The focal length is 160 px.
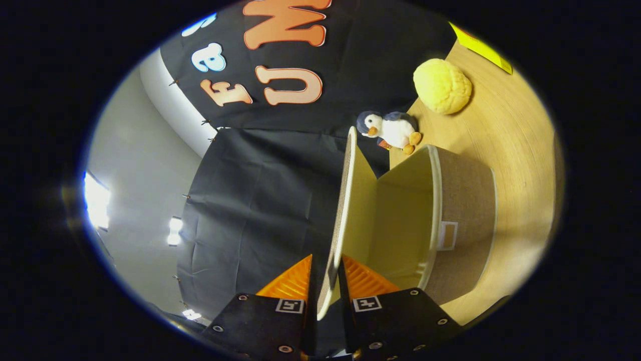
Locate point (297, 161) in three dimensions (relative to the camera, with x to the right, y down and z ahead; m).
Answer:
(-0.178, -0.189, 1.035)

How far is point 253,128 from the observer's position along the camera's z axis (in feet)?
3.800

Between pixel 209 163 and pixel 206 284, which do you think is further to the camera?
pixel 209 163

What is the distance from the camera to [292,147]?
1056mm

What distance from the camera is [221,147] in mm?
1124

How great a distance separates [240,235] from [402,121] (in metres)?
1.005

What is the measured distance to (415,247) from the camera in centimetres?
31.6

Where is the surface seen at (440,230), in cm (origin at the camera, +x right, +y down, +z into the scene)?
(12.0, 5.2, 13.5)

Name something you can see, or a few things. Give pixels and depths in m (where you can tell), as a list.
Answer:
- wooden bench (516,140)
- toy penguin (390,129): 0.464 m
- storage box (460,210): 0.144 m

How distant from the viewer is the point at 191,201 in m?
0.917

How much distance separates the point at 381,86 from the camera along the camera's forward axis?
1.769 ft

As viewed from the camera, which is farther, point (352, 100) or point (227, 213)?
point (227, 213)

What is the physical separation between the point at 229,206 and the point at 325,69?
998 millimetres

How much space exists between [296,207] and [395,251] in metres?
0.670

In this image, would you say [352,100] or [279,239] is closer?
[352,100]

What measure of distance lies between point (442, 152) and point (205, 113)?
5.202 feet

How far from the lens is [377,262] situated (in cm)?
29.8

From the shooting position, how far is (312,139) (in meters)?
1.059
